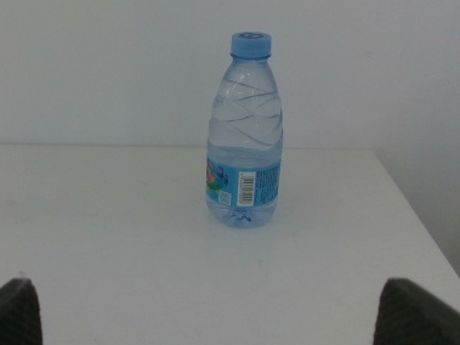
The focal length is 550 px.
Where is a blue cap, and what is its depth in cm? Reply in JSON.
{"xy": [250, 44], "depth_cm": 42.4}
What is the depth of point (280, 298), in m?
0.40
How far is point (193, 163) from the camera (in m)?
0.61
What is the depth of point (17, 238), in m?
0.47
